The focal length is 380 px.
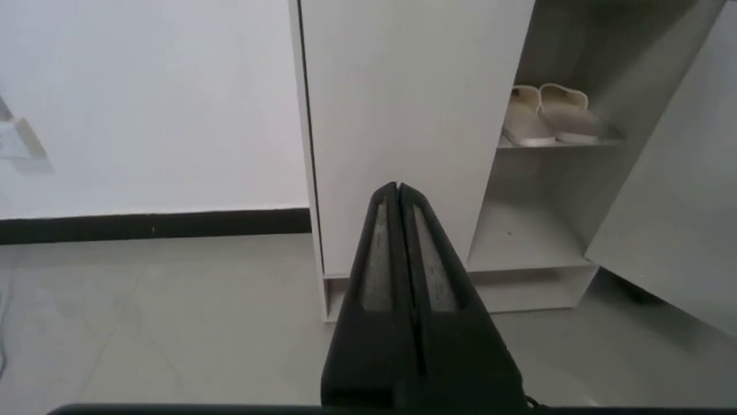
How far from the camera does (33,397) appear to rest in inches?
22.99

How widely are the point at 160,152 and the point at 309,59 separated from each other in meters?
0.479

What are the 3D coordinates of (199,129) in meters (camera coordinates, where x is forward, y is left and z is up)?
(0.682, 0.305, 0.151)

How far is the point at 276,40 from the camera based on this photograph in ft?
1.959

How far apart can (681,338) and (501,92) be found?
62.2 cm

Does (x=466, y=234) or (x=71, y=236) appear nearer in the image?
(x=466, y=234)

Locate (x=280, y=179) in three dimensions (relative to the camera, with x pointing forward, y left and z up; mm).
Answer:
(765, 177, 68)

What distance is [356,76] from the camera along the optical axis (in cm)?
38.0

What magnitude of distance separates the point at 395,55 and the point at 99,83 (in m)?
0.534

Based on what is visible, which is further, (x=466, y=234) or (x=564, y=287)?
(x=564, y=287)

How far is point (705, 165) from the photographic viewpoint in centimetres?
45.8

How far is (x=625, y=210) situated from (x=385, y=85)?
414mm

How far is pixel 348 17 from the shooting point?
1.128 feet

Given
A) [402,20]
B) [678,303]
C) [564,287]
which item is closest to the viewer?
[402,20]

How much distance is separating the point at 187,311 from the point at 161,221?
8.57 inches

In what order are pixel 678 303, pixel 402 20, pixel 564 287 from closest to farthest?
pixel 402 20 < pixel 678 303 < pixel 564 287

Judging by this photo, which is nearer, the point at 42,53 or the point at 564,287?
the point at 42,53

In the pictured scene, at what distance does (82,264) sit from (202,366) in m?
0.381

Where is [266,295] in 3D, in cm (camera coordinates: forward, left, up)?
(72.5, 19.5, -16.0)

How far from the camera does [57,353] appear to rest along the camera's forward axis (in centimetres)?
63.7

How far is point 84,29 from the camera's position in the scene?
1.856 feet

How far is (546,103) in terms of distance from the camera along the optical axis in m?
0.594

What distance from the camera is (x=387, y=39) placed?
1.184ft
